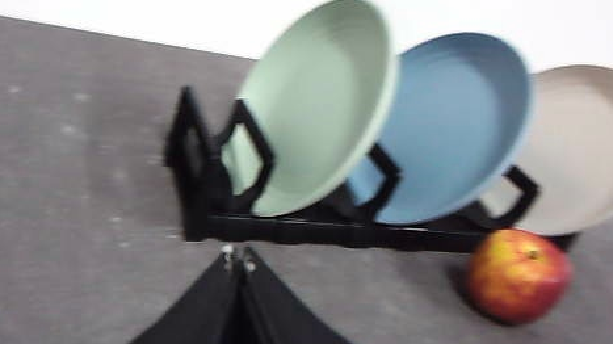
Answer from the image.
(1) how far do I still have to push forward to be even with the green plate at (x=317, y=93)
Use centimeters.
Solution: 39.5 centimeters.
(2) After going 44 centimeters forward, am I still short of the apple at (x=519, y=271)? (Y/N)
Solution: N.
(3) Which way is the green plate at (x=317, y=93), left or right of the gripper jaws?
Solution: Right.
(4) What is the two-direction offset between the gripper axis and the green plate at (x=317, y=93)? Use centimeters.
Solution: 7.0 centimeters to the right, then 6.9 centimeters down.
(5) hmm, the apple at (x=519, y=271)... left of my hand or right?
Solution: Right.
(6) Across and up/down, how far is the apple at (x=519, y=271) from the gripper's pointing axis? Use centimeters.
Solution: 21.8 centimeters to the right, then 18.1 centimeters down.
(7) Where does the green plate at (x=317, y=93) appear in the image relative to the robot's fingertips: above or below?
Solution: Above.
